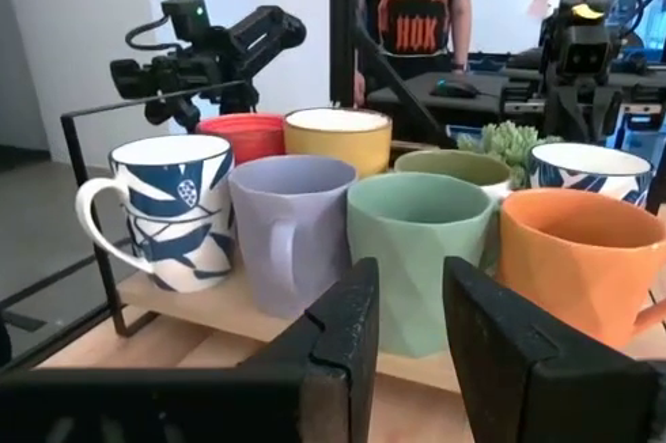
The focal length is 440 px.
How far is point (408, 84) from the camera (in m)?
1.303
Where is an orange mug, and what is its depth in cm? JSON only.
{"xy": [586, 247], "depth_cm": 21.6}
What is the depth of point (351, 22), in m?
0.725
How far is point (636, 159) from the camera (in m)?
0.328
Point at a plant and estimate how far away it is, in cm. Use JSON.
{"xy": [507, 142], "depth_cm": 44.7}
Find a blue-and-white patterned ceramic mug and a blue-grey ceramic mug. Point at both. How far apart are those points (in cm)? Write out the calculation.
Blue-and-white patterned ceramic mug: at (169, 182), depth ≈ 29.2 cm
Blue-grey ceramic mug: at (305, 212), depth ≈ 26.9 cm
Gap across the image ≈ 9.6 cm
Depth gap = 29.2 - 26.9 = 2.3 cm
Straight-line distance = √(gap across the image² + depth gap²) = √(9.6² + 2.3²) = 9.9 cm
